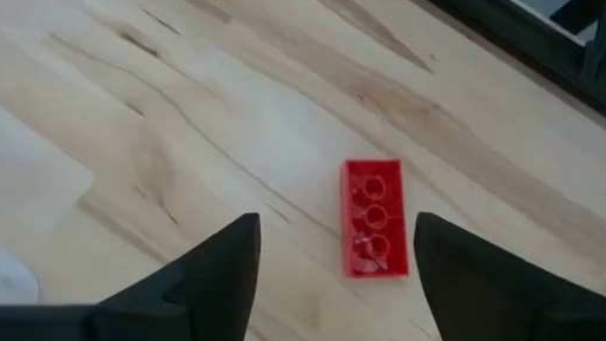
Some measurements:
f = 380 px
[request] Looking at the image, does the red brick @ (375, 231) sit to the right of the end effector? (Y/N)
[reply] Y.
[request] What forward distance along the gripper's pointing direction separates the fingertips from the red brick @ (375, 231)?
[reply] Approximately 8.9 centimetres.
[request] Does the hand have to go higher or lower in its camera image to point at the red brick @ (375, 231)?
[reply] Down.
